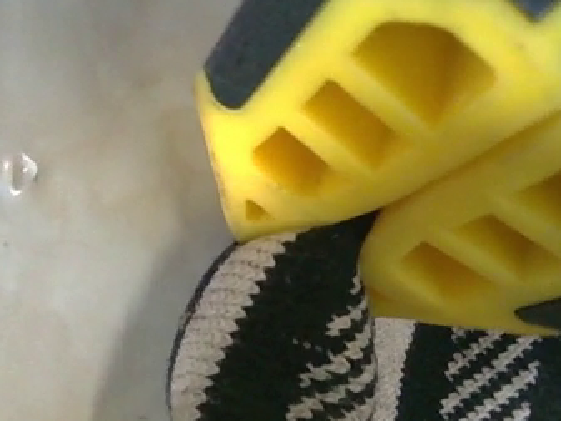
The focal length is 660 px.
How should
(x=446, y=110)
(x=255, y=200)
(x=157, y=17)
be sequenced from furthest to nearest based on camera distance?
1. (x=157, y=17)
2. (x=255, y=200)
3. (x=446, y=110)

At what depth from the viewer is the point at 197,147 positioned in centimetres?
10.8

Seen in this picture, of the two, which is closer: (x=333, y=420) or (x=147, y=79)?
(x=333, y=420)

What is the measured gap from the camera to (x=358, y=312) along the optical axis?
0.272 ft

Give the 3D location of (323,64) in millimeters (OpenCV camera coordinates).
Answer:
(4, -13, 59)

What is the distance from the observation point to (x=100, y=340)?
3.79 inches

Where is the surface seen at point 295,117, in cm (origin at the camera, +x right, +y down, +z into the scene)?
(0.2, -0.9, 6.7)

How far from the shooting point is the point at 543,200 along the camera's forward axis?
0.063m

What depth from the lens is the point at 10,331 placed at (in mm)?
89

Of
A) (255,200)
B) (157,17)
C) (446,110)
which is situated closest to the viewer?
(446,110)

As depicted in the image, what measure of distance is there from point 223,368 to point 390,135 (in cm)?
3.4

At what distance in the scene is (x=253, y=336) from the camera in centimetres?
7.8

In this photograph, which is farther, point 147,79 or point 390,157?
point 147,79

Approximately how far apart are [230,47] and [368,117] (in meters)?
0.016

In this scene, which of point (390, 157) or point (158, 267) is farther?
point (158, 267)

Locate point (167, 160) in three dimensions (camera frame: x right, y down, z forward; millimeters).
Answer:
(-18, -8, 104)

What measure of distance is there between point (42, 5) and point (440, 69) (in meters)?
0.061

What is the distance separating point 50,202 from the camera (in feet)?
0.305

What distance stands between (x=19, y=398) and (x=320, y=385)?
43 millimetres

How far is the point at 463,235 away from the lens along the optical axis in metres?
0.072

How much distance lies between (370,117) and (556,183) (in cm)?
1.9

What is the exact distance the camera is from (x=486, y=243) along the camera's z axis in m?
0.072

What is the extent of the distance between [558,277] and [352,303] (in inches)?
0.97
